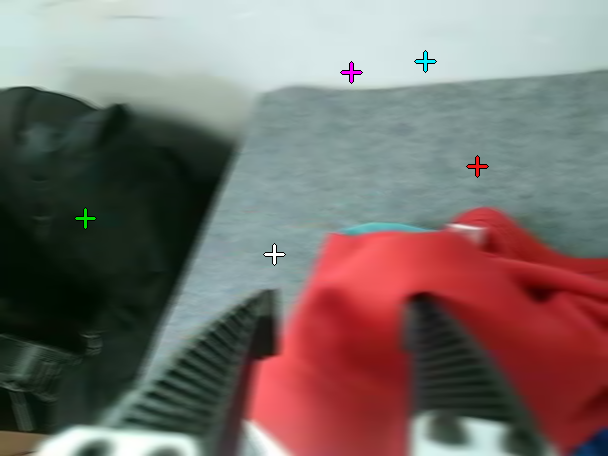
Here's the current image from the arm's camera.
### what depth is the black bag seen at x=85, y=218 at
Around 0.516 metres.

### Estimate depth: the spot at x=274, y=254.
Around 0.439 metres.

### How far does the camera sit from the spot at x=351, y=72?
Around 0.473 metres.

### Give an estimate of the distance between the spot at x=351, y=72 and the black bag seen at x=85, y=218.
Around 0.355 metres.

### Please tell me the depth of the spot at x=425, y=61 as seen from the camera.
Around 0.428 metres.

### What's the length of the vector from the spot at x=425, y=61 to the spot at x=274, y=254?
Around 0.245 metres.

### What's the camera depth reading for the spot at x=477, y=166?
Around 0.385 metres.

